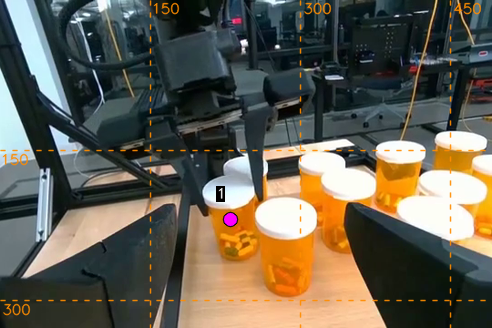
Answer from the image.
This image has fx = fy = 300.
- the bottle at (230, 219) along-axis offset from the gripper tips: 5 inches
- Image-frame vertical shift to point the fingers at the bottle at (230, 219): down
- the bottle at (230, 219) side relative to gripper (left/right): left
